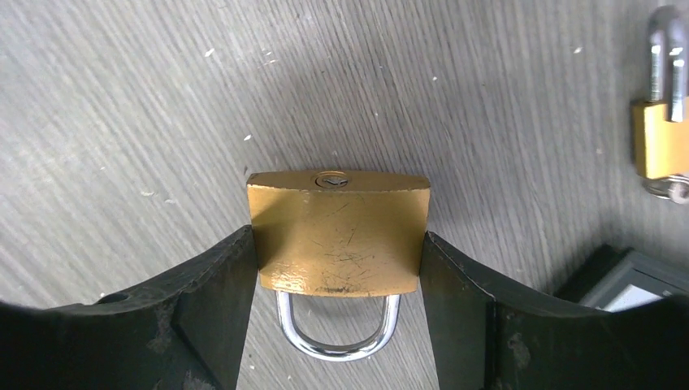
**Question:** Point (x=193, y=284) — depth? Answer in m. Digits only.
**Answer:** 0.085

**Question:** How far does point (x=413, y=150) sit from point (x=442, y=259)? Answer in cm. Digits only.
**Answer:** 5.4

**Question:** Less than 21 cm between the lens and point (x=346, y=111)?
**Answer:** yes

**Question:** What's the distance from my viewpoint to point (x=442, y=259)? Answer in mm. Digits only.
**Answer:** 112

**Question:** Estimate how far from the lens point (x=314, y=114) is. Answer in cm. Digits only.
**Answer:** 14.2

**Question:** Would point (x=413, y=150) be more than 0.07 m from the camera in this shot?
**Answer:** yes

